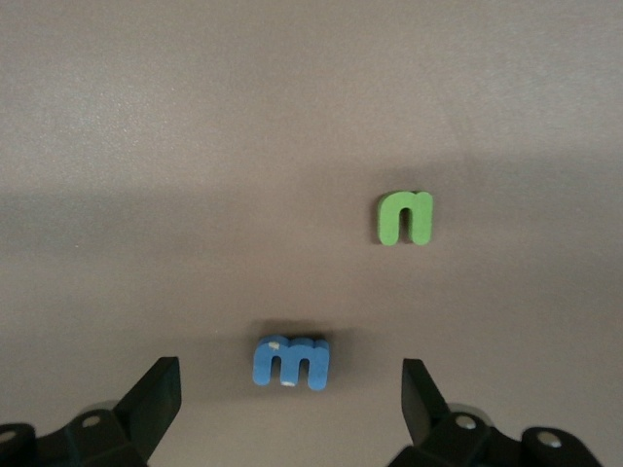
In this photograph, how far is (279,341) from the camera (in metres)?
0.183

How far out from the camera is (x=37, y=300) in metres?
0.185

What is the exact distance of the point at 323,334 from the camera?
188 millimetres

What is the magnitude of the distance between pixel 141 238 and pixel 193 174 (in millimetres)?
40

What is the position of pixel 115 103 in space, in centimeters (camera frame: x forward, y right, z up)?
(16.5, -8.8, 5.9)

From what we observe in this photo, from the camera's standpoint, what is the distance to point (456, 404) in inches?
7.59

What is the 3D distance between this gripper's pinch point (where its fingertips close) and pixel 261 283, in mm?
47

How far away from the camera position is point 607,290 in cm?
18.3

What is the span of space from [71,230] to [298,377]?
0.425 feet

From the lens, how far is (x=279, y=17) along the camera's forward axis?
157 millimetres

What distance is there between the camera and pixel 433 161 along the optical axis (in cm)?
17.0

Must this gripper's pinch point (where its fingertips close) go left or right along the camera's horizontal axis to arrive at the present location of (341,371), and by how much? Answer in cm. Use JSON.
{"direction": "right", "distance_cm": 2.4}

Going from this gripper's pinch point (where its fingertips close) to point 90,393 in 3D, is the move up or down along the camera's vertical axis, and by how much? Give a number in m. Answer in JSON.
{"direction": "down", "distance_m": 0.019}

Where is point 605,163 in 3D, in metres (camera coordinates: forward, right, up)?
(0.170, 0.132, 0.034)

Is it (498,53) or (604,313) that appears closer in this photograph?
(498,53)

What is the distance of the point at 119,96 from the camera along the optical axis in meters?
0.164

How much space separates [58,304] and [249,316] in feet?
0.311

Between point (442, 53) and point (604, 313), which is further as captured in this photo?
point (604, 313)

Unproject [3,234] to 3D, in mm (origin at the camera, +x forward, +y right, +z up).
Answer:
(178, -148, 1)

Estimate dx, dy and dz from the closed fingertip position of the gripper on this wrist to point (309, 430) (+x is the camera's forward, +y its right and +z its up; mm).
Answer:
(36, 7, -41)

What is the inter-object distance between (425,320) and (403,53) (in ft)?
0.407

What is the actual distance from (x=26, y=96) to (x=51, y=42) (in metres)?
0.026

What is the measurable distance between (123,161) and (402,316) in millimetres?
151

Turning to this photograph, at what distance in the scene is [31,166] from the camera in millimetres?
171
